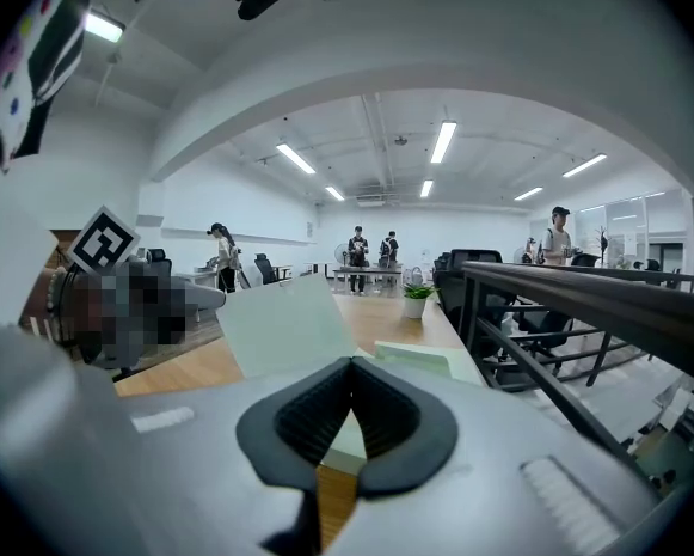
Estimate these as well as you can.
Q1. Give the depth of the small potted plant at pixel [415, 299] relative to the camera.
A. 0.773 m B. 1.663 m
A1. A.

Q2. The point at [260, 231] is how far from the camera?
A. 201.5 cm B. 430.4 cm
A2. B.

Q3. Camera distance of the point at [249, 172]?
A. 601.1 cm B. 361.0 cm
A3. B.

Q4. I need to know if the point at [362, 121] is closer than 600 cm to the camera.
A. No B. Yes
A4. B.

